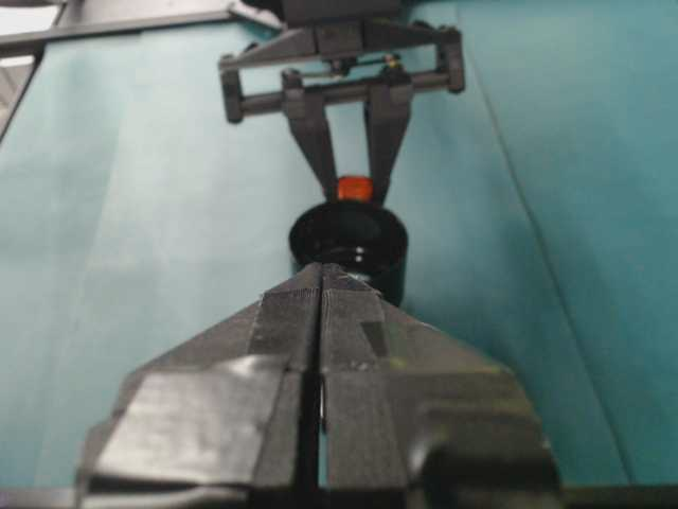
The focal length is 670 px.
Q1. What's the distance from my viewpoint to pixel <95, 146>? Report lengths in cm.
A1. 62 cm

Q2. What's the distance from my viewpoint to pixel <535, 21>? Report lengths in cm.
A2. 73 cm

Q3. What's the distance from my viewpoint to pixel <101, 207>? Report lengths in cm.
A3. 56 cm

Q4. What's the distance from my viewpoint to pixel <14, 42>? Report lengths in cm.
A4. 81 cm

